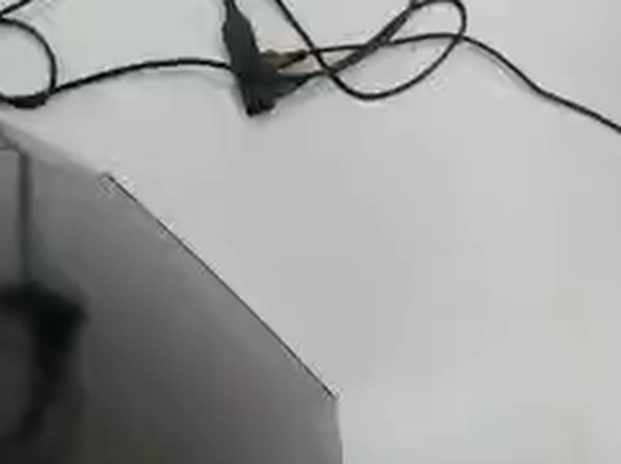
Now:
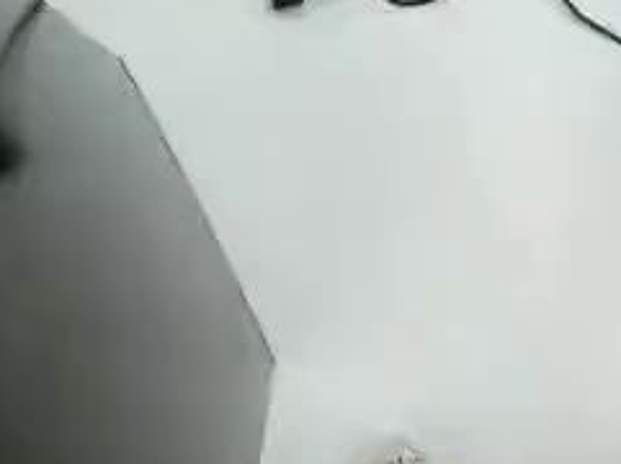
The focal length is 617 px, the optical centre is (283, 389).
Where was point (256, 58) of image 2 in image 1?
[239, 161]
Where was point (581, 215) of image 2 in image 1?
[565, 276]
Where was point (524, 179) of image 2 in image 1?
[505, 247]
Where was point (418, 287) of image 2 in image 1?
[412, 359]
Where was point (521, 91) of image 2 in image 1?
[493, 166]
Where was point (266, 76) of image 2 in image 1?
[247, 176]
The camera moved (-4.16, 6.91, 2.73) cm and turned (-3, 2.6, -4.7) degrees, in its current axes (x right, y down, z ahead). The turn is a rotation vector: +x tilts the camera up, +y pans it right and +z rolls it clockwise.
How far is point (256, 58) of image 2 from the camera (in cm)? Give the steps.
In image 1: (239, 161)
Lens distortion: small
With the camera's turn undone = (239, 161) rotated by (3, -2.6, 4.7) degrees = (230, 119)
Shift in y = 119 − 58 = 61 px
Pixels from centre = 119 − 389 = -270 px
Depth = (focal length × move down − pixels from centre × move ahead) / shift = (617 × 6.91 − (-270) × 2.73) / 61 = (4263.47 − (-737.1)) / 61 = 5000.57 / 61 = 82.0 cm
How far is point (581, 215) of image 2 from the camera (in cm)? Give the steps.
In image 1: (565, 276)
Lens distortion: small
With the camera's turn undone = (565, 276) rotated by (3, -2.6, 4.7) degrees = (544, 267)
Shift in y = 267 − 215 = 52 px
Pixels from centre = 267 − 389 = -122 px
Depth = (focal length × move down − pixels from centre × move ahead) / shift = (617 × 6.91 − (-122) × 2.73) / 52 = (4263.47 − (-333.06)) / 52 = 4596.53 / 52 = 88.4 cm
